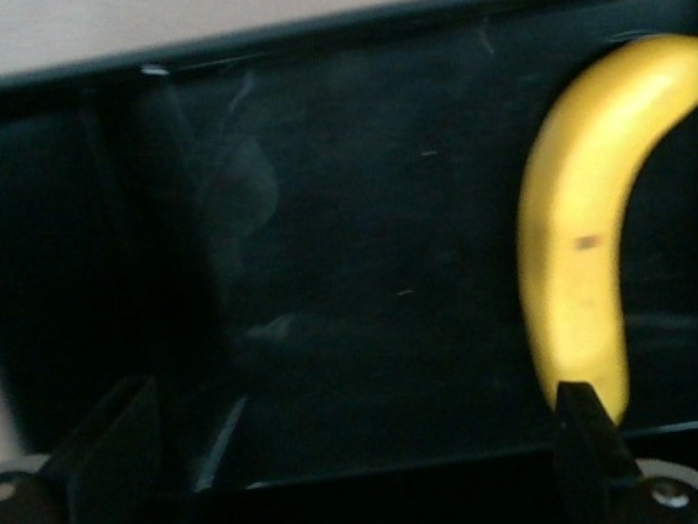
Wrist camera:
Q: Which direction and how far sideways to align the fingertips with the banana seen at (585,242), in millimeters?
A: Close to 85 mm right.
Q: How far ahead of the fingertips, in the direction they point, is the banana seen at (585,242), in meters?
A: Something like 0.107 m.
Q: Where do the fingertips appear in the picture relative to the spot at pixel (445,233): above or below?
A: The fingertips appear below the spot at pixel (445,233) in the picture.
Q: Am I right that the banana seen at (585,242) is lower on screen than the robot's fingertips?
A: No.
